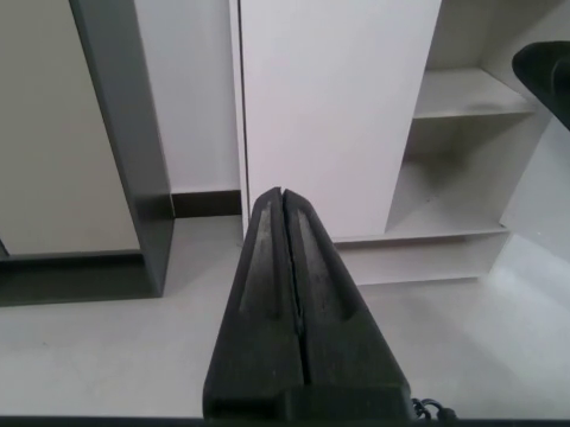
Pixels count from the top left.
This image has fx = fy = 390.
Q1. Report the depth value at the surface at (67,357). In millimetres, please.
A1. 508

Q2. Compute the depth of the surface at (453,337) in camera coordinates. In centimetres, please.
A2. 56

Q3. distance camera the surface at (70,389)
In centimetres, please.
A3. 47

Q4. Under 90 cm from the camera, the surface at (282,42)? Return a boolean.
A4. True

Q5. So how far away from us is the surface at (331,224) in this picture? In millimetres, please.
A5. 525

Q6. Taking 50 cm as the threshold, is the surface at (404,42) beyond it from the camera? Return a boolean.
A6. False

